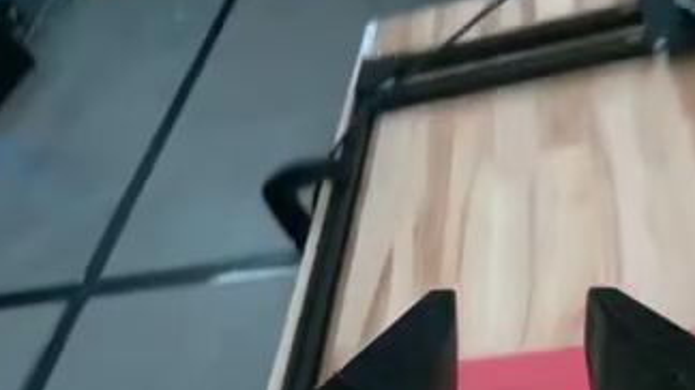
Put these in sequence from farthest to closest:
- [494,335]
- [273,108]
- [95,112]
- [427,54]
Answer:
[95,112] > [273,108] > [427,54] > [494,335]

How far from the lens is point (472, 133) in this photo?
690 millimetres

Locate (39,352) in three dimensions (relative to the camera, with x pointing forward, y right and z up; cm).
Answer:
(218.4, -87.4, -45.8)

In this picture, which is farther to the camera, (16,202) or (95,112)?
(95,112)

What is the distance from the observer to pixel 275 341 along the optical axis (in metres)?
1.815

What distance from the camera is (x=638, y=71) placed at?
64.7cm

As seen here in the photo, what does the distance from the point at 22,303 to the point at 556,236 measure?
7.230 feet

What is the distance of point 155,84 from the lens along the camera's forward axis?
3.069 meters

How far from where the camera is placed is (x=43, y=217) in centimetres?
271.1

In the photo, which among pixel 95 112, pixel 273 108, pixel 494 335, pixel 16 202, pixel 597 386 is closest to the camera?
pixel 597 386

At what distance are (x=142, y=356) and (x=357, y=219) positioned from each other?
1473mm

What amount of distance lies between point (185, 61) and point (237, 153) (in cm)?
84.4

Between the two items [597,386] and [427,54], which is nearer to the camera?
[597,386]

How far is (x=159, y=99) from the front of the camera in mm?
2961

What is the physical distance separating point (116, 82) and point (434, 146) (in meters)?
2.788

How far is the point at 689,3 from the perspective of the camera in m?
0.615

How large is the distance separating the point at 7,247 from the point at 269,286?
1198 millimetres

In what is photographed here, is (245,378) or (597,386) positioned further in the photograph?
(245,378)

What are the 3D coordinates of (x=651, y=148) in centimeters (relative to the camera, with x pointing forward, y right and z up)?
(57.6, 26.7, 4.1)

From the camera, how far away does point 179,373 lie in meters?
1.885

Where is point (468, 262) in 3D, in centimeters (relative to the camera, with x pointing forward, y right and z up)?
(58.3, 10.4, -5.7)

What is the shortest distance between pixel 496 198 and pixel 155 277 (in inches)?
68.12

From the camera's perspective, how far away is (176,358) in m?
1.925
